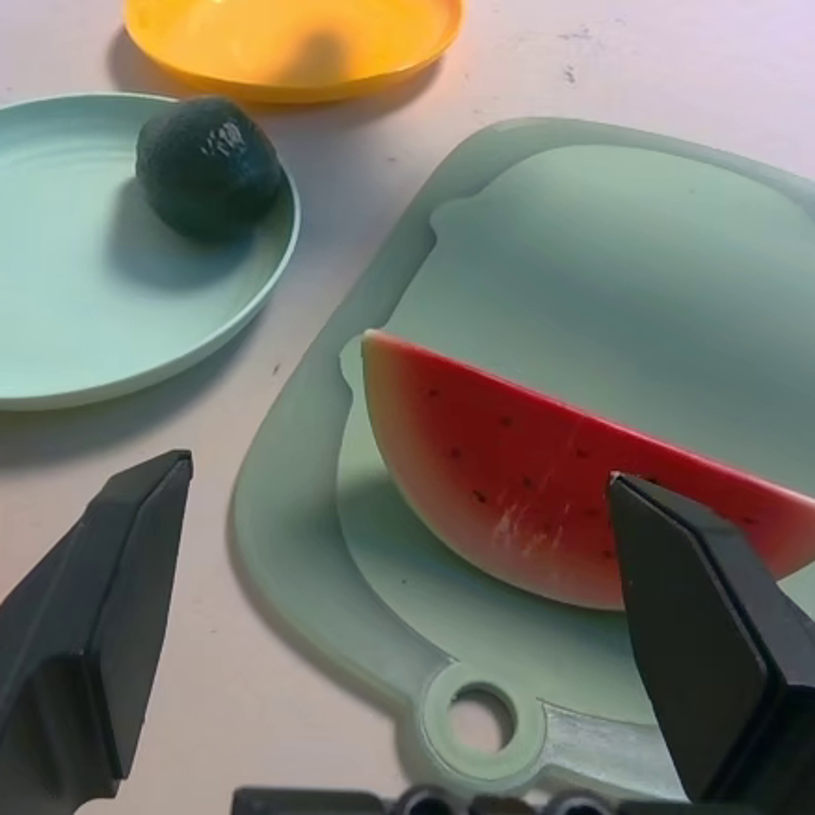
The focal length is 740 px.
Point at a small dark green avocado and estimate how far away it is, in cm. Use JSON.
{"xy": [209, 168], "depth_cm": 30.5}
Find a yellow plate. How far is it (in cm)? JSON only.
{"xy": [261, 51], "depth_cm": 45.1}
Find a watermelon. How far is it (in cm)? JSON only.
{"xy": [501, 466], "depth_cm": 20.5}
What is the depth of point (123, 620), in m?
0.090
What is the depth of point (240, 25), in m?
0.472
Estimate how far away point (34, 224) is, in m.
0.342
